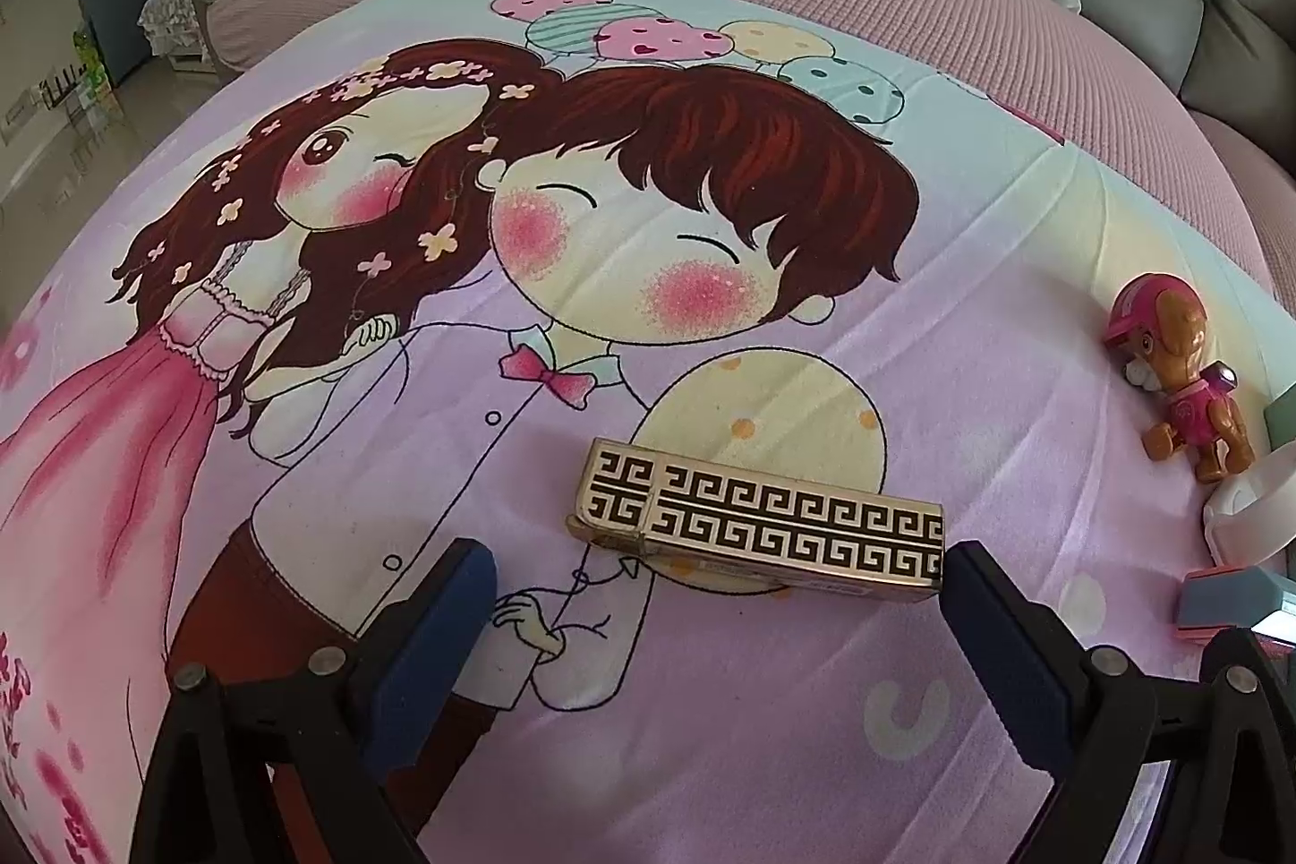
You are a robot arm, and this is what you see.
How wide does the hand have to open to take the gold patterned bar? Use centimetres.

2.1 centimetres

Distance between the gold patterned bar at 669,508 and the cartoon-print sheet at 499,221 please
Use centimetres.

10.3 centimetres

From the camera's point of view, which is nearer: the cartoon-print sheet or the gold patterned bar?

The gold patterned bar

